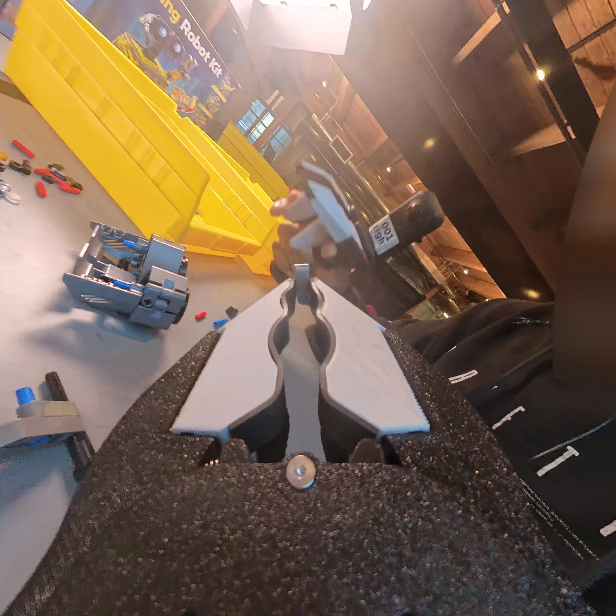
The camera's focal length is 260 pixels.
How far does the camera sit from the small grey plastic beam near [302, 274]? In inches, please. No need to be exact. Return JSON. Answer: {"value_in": 5}
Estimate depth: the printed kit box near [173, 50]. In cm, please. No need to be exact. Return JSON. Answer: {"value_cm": 47}
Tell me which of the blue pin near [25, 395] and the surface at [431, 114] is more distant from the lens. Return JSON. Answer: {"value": "surface at [431, 114]"}
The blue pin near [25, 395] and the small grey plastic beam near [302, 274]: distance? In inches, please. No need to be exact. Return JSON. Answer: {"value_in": 5}
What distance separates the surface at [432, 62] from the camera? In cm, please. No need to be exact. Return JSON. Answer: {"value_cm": 297}
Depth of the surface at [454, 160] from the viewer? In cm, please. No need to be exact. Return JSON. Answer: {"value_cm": 358}
